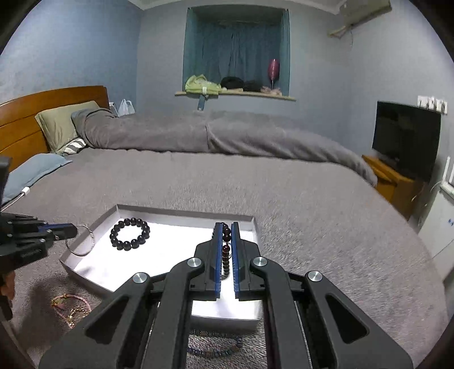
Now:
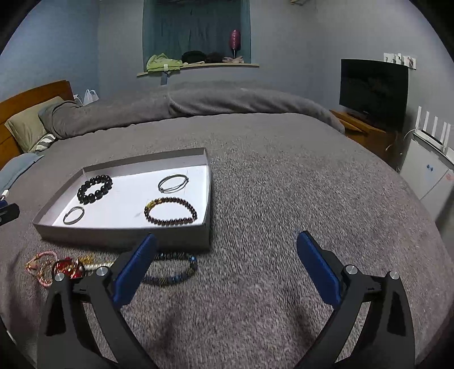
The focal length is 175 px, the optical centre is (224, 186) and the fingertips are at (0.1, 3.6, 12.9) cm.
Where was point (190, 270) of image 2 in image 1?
[235, 348]
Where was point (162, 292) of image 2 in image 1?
[207, 363]
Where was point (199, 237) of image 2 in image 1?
[249, 325]
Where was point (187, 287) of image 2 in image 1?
[231, 360]
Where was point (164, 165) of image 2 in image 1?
[207, 223]
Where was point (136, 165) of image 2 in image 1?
[176, 217]
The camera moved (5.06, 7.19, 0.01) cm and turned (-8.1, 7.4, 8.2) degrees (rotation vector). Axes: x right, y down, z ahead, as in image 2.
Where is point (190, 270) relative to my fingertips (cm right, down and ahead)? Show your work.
Same point in image 1: (235, 348)
Lens distortion: too large to triangulate
Depth: about 15.2 cm
Right of the camera: about -3.3 cm
Down from the camera: about 8.1 cm
Offset = (right, down, depth) - fingertips = (-3.3, 8.1, 15.2) - (0.1, 3.6, 12.9) = (-3.4, 4.5, 2.3) cm
Between the fingers? no
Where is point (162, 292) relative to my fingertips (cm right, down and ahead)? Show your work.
Same point in image 1: (207, 363)
Lens distortion: too large to triangulate
Depth: about 13.5 cm
Right of the camera: about -5.8 cm
Down from the camera: about 10.1 cm
Offset = (right, down, depth) - fingertips = (-5.8, 10.1, 13.5) - (0.1, 3.6, 12.9) = (-5.9, 6.5, 0.6) cm
Between the fingers? no
